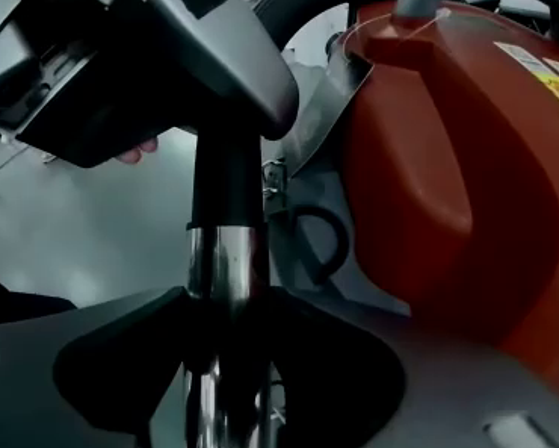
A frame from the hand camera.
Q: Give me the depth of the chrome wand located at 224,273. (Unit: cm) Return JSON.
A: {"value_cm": 9.0}
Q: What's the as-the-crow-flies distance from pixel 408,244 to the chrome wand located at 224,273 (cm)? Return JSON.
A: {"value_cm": 7.2}
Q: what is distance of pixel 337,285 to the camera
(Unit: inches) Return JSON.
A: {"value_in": 4.3}
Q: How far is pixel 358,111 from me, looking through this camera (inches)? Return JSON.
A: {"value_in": 4.0}
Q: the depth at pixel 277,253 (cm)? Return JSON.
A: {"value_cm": 14.6}
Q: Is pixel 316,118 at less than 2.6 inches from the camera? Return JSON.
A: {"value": false}
